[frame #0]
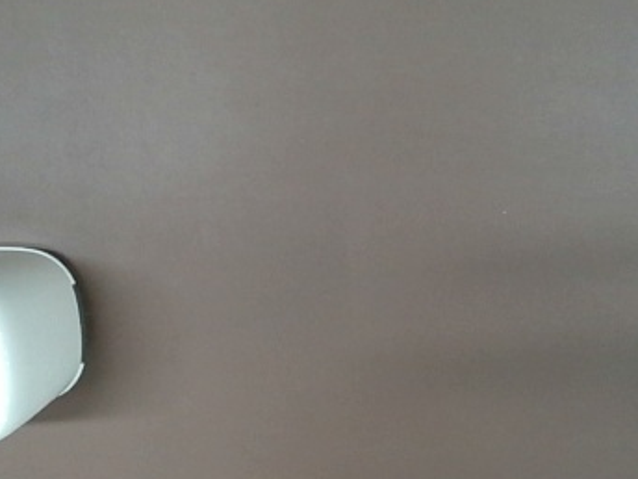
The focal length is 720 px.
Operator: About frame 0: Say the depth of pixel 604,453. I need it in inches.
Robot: 25.4
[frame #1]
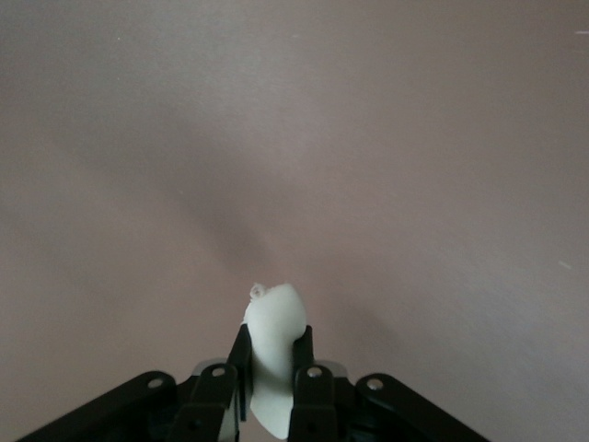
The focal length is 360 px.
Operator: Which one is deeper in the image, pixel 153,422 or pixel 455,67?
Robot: pixel 455,67
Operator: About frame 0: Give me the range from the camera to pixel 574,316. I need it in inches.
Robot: 25.0
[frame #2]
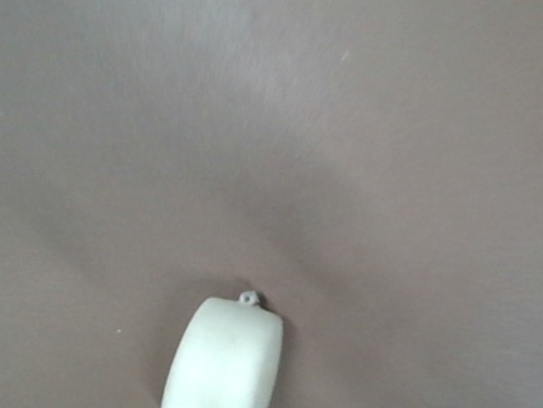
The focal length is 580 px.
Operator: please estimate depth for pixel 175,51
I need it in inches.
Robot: 9.4
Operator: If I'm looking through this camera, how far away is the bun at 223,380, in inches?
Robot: 7.9
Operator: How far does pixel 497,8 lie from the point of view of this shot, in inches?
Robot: 8.6
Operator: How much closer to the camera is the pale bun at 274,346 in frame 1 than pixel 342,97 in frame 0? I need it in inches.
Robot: 18.8
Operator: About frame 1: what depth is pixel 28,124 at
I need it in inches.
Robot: 11.7
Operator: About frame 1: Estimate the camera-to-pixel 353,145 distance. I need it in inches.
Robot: 10.6
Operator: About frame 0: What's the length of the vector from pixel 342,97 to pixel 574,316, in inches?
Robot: 10.9
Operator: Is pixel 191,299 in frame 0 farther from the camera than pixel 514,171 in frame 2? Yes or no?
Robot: Yes.
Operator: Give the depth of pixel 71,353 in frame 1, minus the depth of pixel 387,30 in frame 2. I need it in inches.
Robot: 3.6
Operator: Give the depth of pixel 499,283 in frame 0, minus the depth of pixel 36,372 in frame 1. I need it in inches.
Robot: 12.1
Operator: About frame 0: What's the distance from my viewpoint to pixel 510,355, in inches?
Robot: 25.1
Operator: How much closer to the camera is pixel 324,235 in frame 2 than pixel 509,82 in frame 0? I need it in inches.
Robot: 15.0
